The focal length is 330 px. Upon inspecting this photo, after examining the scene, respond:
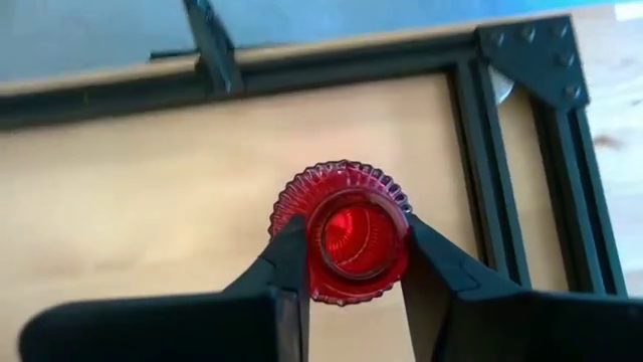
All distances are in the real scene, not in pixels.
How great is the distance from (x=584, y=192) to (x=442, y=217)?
0.084 m

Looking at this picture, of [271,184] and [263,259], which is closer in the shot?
[263,259]

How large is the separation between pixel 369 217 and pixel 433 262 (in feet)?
0.076

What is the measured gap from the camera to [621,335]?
0.035 metres

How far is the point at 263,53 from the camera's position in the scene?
20.5 cm

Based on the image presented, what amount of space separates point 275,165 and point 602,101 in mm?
217

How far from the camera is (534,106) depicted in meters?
0.209

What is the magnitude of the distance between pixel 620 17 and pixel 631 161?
0.096 meters

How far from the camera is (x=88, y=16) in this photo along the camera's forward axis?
0.241m

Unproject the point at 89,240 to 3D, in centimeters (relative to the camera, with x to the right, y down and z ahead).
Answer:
(-15.4, 4.1, 21.6)

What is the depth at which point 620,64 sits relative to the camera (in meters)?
0.210

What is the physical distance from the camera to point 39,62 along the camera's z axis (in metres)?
0.236

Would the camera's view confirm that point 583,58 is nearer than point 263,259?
No

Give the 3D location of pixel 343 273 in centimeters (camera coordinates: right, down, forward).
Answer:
(0.7, 2.6, 9.1)

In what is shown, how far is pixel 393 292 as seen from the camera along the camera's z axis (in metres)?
0.207

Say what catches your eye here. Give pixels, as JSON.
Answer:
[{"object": "small ribbed red glass vase", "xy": [346, 238]}]

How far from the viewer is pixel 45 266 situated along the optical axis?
21.4cm

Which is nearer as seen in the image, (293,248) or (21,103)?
(293,248)
